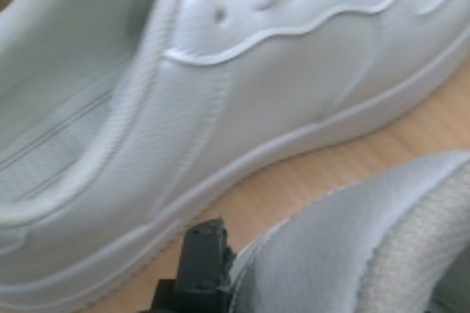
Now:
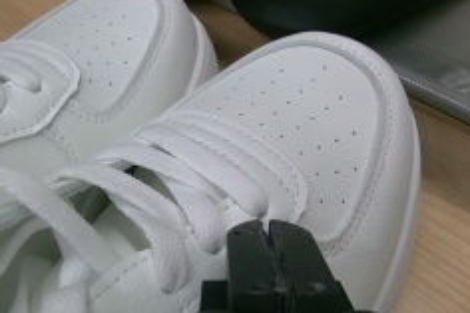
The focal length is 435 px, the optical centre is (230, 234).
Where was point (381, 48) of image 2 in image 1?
out of view
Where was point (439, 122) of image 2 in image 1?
out of view
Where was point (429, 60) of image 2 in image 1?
out of view
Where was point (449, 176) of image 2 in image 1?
out of view
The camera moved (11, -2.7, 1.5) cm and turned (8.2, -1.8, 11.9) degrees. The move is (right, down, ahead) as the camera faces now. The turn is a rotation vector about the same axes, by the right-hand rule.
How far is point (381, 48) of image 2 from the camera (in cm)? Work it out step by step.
Same point in image 1: out of view, so can't triangulate
Depth ≈ 21.7 cm
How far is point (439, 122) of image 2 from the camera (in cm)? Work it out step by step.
Same point in image 1: out of view, so can't triangulate
Depth ≈ 19.8 cm
